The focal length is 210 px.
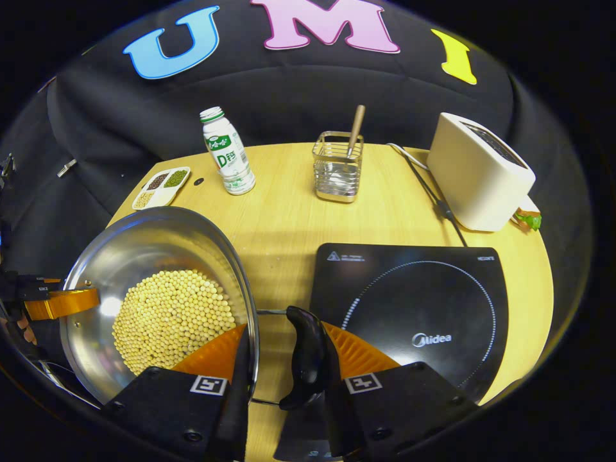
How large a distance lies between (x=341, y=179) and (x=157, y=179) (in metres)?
0.545

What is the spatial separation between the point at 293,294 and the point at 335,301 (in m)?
0.083

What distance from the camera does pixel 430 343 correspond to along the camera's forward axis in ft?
0.546

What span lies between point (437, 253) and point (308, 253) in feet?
0.634

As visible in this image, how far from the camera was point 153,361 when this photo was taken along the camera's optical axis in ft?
0.400

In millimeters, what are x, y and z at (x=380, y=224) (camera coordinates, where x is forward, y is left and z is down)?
(344, -126, -14)

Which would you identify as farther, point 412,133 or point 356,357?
point 412,133

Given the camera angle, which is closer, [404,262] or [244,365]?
[244,365]

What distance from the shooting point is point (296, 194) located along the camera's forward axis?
0.409 meters

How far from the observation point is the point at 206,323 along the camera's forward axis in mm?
159

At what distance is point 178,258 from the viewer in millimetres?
193

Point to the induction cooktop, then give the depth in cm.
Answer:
[416,314], 19.3 cm

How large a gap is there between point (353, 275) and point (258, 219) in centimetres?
22.1

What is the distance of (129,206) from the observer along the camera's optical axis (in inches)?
17.54

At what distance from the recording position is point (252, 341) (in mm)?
102

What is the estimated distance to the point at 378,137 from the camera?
23.73 inches

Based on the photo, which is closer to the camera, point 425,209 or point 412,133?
point 425,209

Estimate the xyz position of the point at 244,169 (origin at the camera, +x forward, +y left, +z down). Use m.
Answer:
(0.384, 0.124, -0.141)
